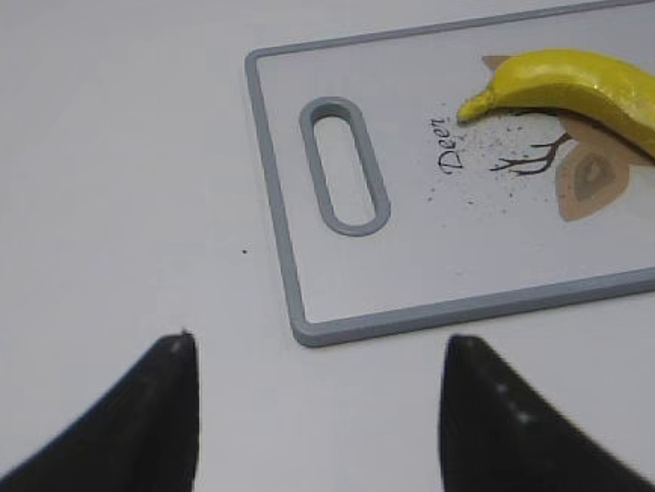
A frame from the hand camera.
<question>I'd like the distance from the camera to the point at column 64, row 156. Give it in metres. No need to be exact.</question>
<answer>0.45 metres</answer>
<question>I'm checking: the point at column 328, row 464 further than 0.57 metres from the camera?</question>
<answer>no</answer>
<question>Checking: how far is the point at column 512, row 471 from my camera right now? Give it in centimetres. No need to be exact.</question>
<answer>9 centimetres</answer>
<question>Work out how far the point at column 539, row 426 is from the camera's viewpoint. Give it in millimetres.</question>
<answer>91 millimetres</answer>
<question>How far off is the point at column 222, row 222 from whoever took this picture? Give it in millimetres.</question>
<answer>422 millimetres</answer>
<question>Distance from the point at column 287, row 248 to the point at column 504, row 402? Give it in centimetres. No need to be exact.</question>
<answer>31 centimetres</answer>
